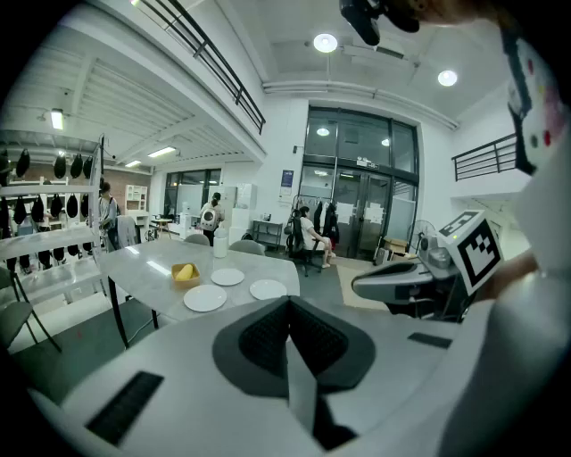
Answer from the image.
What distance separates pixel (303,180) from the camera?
Approximately 136 in.

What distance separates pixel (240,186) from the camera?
Approximately 129 in.

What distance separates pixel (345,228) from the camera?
Approximately 133 in.

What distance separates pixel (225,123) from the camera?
Approximately 69 in.

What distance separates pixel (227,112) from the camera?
Approximately 66 in.

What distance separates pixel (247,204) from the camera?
Approximately 128 in.

